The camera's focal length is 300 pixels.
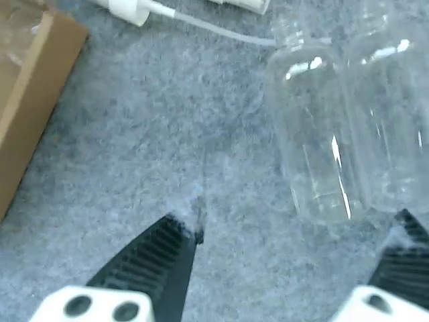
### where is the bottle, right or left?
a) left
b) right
b) right

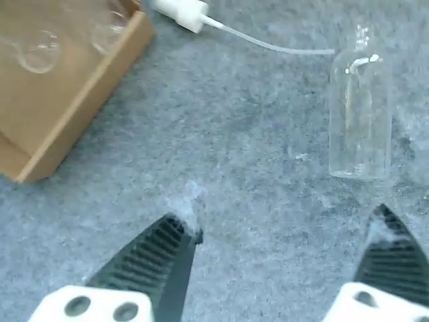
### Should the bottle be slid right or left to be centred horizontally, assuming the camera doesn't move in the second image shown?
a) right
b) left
b) left

